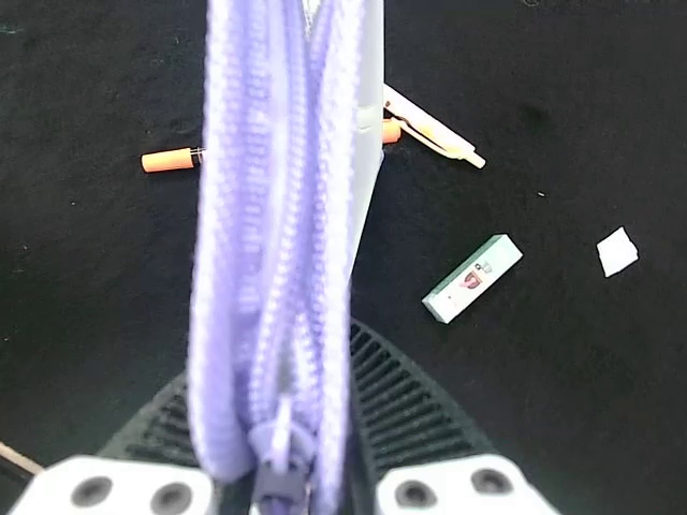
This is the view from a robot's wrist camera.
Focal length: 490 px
<question>Is the gap between the camera and the green-and-white eraser at (472, 278) smaller than 36 cm? Return a boolean.</question>
<answer>True</answer>
<question>Find the distance between point (415, 21) and the camera. (in centimeters)</question>
<answer>28.6 cm.</answer>
<question>From the camera, how far is point (569, 422)? (in centimeters)</question>
<answer>29.5 cm.</answer>
<question>Guess how far point (566, 424) is from the lens. (in centimeters)</question>
<answer>29.5 cm.</answer>
